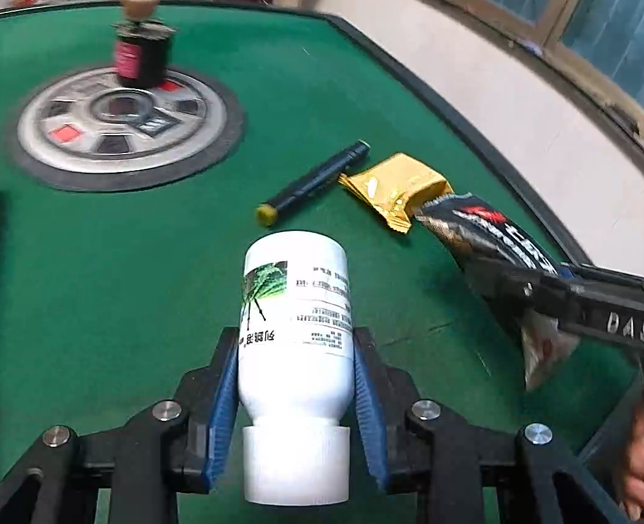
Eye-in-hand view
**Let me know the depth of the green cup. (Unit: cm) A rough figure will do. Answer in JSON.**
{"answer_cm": null}

**Point to a dark jar. Answer in JSON.**
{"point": [141, 50]}

**Of the spot at (504, 25) and the white plastic bottle, is the latter farther from the camera? Answer in JSON.**
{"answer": false}

**Find the gold packet and give the pixel. Answer in JSON.**
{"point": [395, 189]}

